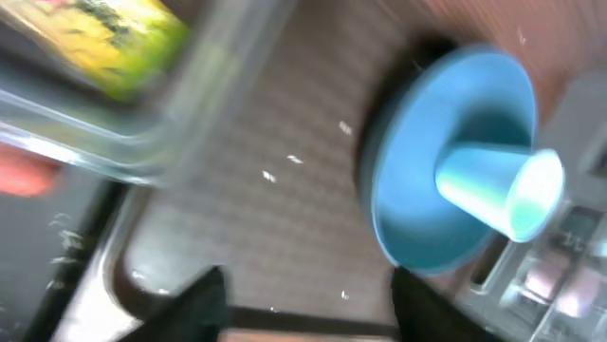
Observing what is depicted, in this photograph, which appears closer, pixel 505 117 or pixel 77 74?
pixel 77 74

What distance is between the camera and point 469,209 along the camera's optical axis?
0.295m

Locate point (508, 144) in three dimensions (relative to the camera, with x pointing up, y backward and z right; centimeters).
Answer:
(2.8, -32.0, 21.3)

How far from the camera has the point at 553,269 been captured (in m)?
0.350

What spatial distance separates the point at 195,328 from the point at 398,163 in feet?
0.832

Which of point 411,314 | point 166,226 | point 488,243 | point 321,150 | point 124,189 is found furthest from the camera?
point 488,243

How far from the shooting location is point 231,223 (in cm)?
23.4

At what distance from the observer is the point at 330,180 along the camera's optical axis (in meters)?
0.264

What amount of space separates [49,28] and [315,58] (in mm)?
152

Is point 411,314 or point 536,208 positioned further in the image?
point 536,208

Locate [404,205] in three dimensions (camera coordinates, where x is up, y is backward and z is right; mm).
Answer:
(-35, -317, 102)

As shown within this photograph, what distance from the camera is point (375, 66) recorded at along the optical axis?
9.81 inches

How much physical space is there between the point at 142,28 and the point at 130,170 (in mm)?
100

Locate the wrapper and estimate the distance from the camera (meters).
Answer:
[113, 43], 0.162 meters

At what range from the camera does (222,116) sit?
0.675 feet

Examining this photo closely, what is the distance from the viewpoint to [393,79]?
26.2 cm

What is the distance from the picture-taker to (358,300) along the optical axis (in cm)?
33.3

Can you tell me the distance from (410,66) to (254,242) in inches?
7.83
